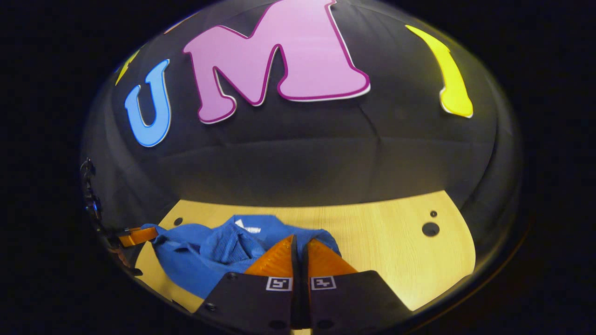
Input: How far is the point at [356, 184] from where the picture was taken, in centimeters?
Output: The camera is 33.8 centimeters from the point at [356, 184].
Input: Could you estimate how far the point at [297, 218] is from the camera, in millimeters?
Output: About 394 millimeters from the camera.
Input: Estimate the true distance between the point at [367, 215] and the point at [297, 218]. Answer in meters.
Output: roughly 0.192 meters
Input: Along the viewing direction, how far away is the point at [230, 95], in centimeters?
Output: That's 22.1 centimeters.
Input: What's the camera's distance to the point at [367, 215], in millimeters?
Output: The point at [367, 215] sits about 350 millimeters away.
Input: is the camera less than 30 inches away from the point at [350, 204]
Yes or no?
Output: Yes.
